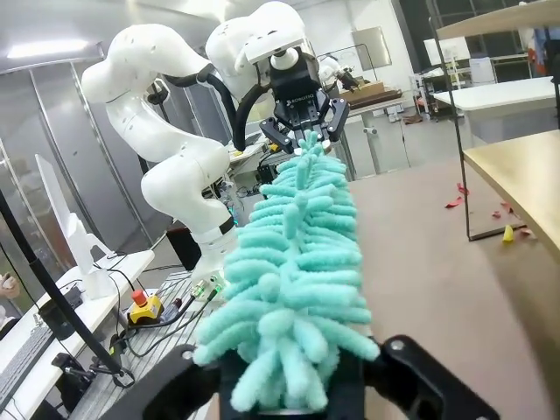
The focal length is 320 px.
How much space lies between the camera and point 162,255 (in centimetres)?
377.7

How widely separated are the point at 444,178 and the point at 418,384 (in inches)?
29.10

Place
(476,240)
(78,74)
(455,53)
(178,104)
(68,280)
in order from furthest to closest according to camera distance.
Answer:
1. (178,104)
2. (455,53)
3. (78,74)
4. (68,280)
5. (476,240)

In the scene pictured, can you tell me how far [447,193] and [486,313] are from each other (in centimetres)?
36.6

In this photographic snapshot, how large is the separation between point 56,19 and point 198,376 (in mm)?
3582

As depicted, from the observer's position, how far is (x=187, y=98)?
509.3 cm

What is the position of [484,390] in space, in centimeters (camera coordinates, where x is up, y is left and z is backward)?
(-18.2, -21.7, -24.8)

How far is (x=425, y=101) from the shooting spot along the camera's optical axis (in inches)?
171.06

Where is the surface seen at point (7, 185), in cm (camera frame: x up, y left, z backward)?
(32.4, 263.6, -221.4)

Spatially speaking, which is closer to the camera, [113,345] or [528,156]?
[528,156]

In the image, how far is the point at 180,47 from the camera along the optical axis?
1.945ft

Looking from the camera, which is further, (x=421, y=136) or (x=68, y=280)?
(x=421, y=136)

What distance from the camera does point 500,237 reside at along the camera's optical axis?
444mm

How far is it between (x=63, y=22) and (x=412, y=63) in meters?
5.381

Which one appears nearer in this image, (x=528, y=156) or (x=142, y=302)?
(x=528, y=156)

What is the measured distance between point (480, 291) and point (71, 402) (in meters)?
1.558

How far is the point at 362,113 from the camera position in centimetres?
182.1

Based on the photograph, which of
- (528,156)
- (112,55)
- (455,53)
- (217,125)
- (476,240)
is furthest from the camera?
(217,125)

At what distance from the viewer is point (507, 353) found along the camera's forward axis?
10.65 inches

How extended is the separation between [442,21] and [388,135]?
2830 millimetres

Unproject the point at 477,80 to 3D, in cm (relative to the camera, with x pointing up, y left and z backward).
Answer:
(212.1, -300.4, -380.5)

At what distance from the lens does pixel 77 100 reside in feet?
10.276

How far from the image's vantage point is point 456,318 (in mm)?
351
